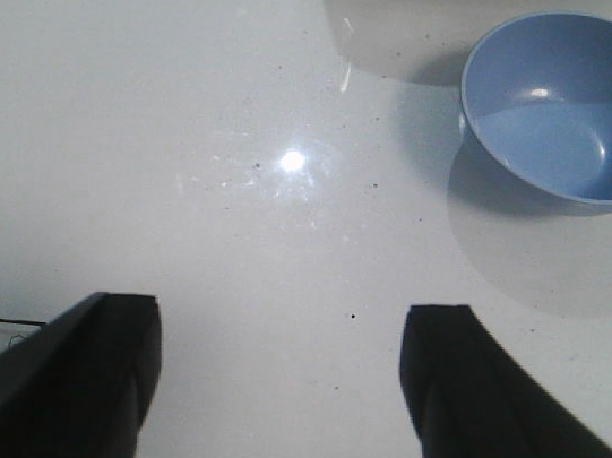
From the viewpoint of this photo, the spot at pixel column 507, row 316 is 32 centimeters away.
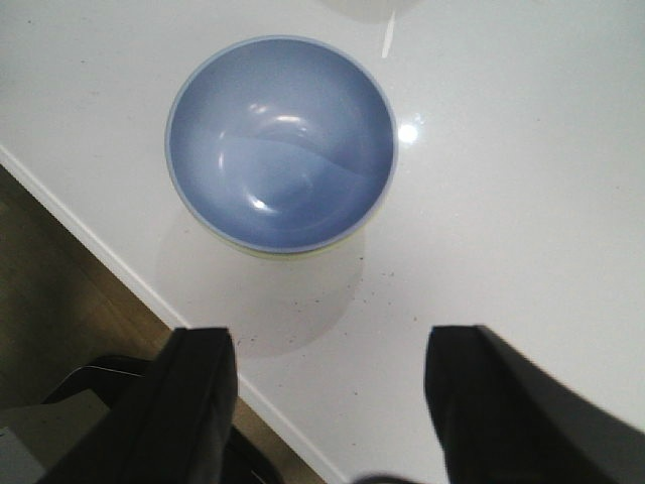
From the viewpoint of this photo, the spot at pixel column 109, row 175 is 36 centimeters away.
